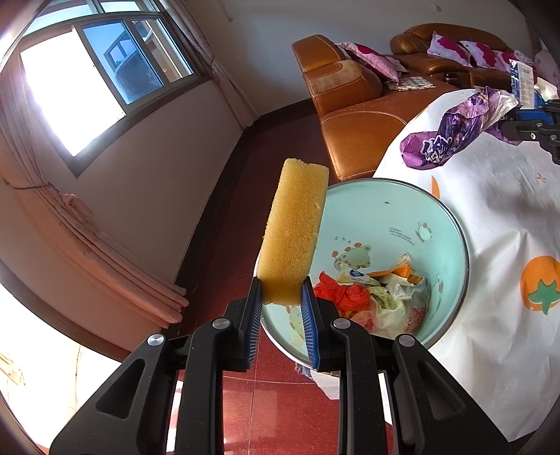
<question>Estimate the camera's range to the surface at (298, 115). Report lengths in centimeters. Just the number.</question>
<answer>230.8</answer>
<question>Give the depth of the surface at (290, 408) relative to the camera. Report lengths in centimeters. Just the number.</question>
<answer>56.0</answer>
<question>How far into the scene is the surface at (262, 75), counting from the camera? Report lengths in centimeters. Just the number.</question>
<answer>205.2</answer>
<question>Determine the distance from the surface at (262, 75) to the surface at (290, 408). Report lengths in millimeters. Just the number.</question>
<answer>2857</answer>
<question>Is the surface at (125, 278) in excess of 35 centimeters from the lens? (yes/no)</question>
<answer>Yes</answer>
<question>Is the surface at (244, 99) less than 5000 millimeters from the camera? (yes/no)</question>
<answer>Yes</answer>
